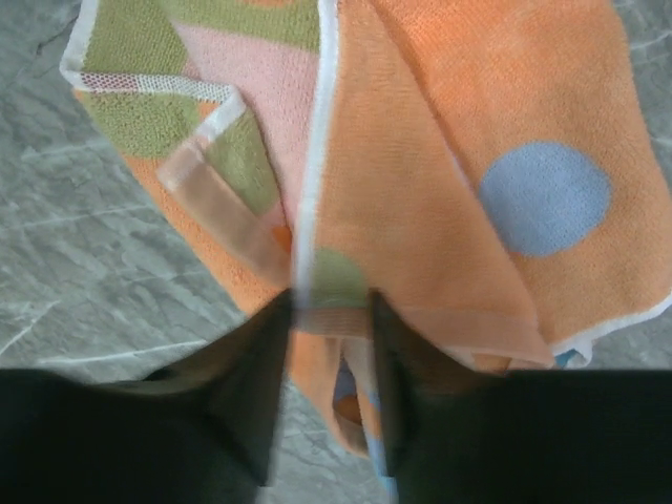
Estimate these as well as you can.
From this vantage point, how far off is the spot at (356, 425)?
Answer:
About 21.0 centimeters from the camera.
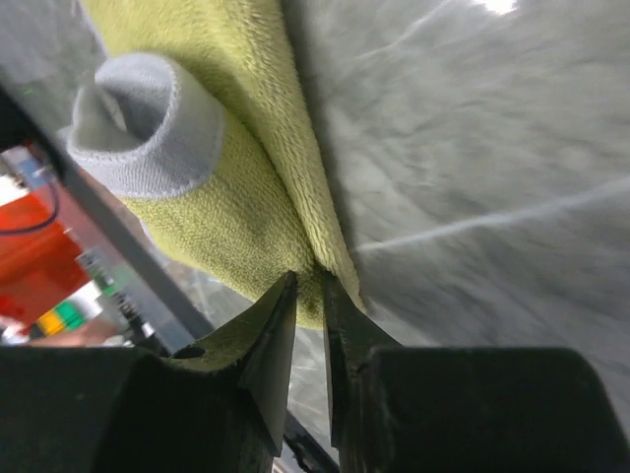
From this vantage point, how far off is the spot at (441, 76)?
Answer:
About 8.0 centimeters from the camera.
